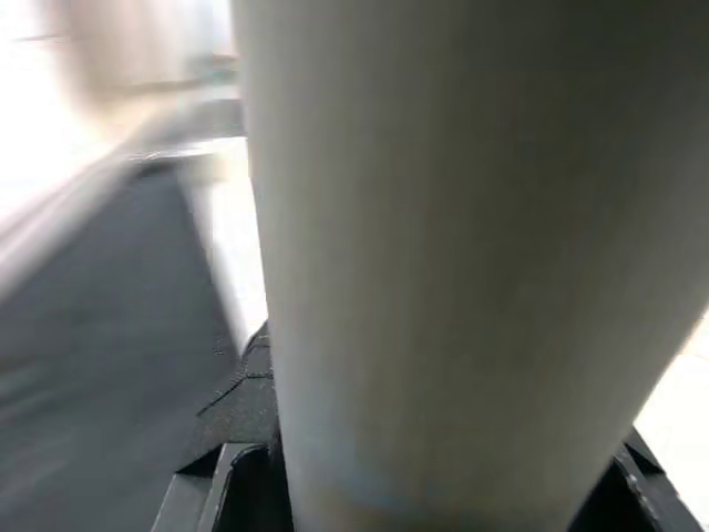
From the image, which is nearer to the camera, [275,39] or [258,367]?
[275,39]

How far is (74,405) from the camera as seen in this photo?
0.235 m

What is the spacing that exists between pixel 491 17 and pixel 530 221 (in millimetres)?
17

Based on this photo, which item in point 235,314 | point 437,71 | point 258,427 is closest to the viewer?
point 437,71

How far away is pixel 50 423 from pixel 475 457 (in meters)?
0.248

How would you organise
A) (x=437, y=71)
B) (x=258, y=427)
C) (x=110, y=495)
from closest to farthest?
(x=437, y=71)
(x=258, y=427)
(x=110, y=495)

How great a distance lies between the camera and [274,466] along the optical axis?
61mm

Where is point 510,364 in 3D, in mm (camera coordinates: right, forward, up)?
(17, 48, -11)

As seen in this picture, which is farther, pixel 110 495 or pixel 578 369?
pixel 110 495

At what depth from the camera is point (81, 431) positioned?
223 millimetres

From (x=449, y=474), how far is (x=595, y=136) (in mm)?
45

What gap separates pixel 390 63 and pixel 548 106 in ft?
0.045

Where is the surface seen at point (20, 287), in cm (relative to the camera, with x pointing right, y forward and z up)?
(-23.0, 30.6, -1.9)

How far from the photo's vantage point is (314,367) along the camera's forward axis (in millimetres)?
57

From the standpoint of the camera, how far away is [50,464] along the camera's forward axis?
0.209 metres

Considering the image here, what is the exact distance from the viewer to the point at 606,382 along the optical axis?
0.051 meters

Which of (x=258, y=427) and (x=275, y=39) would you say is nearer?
(x=275, y=39)

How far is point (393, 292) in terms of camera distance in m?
0.047

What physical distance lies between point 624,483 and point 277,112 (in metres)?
0.067

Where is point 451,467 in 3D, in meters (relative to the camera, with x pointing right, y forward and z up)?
(0.013, 0.057, -0.027)

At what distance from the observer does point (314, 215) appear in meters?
0.047

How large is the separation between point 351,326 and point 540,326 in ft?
0.066

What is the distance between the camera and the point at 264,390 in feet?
0.221
